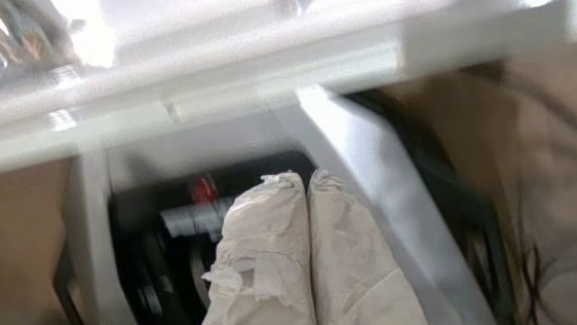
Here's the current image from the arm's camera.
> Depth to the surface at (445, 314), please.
about 73.4 cm
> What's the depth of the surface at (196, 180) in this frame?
about 75.5 cm
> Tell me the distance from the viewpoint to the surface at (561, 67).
about 86.1 cm
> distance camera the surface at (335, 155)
about 70.2 cm
